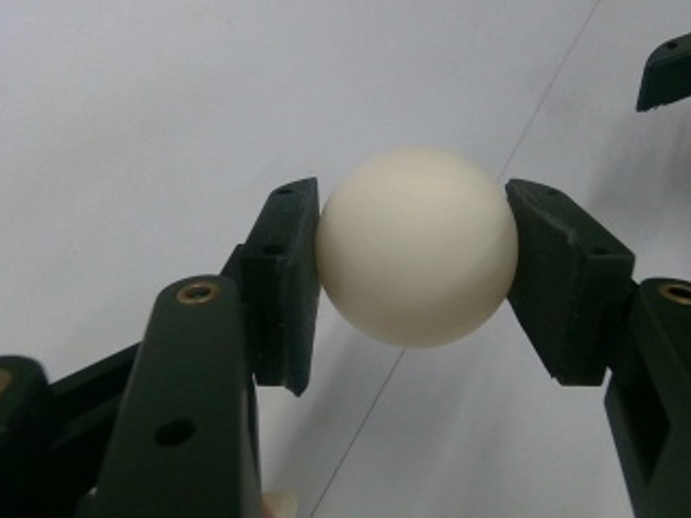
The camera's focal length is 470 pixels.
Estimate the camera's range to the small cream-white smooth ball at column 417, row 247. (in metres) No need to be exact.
0.09 metres.
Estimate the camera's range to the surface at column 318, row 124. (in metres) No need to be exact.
0.19 metres.
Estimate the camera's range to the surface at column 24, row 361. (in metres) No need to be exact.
0.07 metres.
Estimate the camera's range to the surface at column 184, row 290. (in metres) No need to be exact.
0.08 metres.
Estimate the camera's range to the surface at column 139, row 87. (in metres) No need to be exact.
0.19 metres.
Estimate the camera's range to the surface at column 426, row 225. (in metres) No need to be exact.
0.09 metres.
